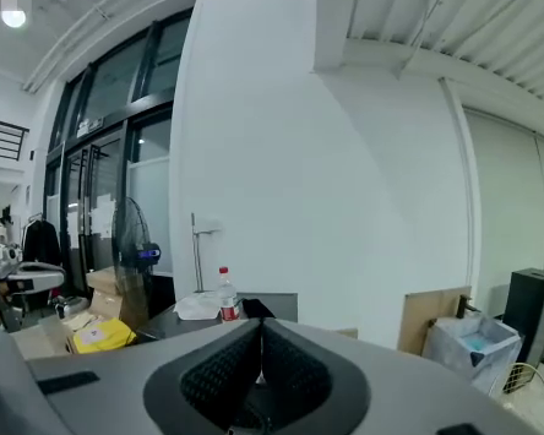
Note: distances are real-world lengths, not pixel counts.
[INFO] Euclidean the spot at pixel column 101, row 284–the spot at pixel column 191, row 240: 100 centimeters.
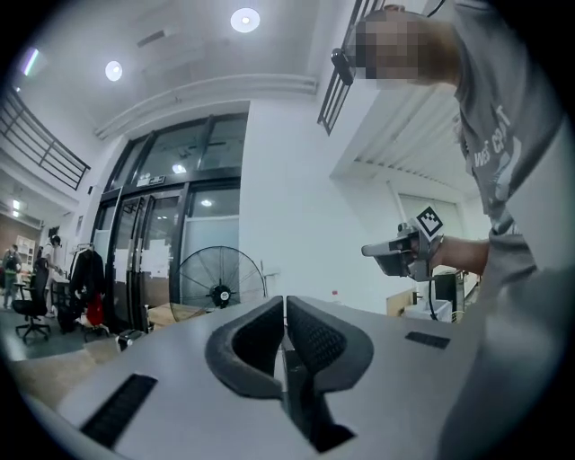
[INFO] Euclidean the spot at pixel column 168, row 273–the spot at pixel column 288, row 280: 158 centimeters.
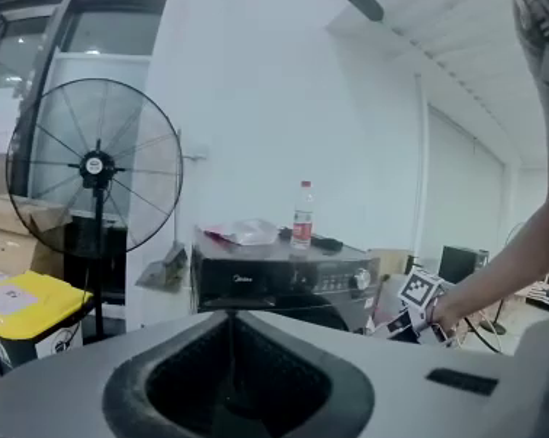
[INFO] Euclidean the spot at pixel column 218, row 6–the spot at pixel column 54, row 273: 199 centimeters.
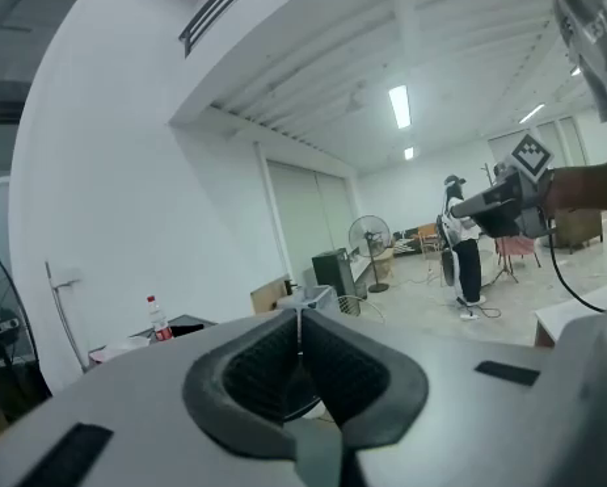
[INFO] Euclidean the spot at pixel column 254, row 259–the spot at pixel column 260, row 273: 16 centimeters.
